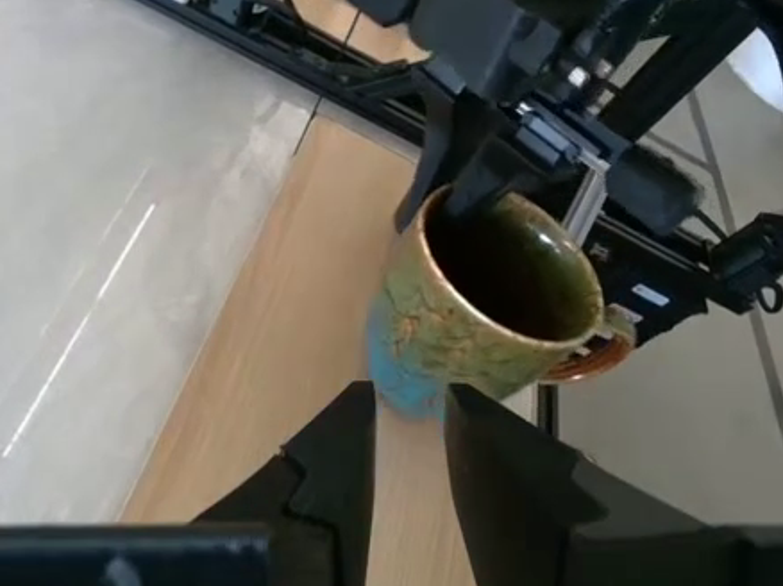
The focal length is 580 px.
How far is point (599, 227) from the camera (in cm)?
60.3
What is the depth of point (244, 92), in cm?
56.1
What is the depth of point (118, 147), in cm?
46.5
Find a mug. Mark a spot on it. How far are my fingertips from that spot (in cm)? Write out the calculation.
Where the fingertips would meet: at (412, 407), depth: about 11.0 cm
Mug: at (454, 336), depth: about 26.9 cm
Ahead = object depth - fingertip depth = 26.9 - 11.0 = 15.9 cm
Right of the fingertips: about 3.4 cm
Down from the fingertips: about -0.5 cm
Distance = sqrt(ahead^2 + right^2 + down^2) = sqrt(15.9^2 + 3.4^2 + (-0.5)^2) = 16.3 cm
